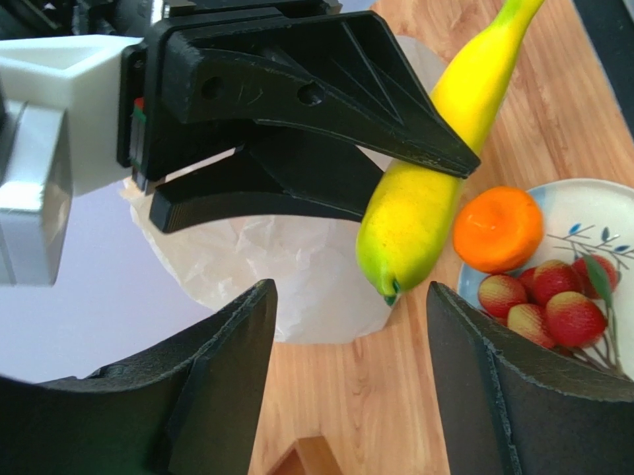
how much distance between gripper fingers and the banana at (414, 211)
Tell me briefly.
Close to 4.4 cm.
